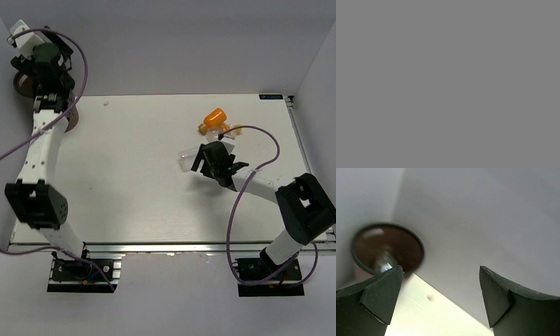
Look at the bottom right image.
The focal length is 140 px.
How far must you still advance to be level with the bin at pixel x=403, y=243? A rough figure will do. Around 23 cm.
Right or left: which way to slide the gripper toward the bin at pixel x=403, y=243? Left.
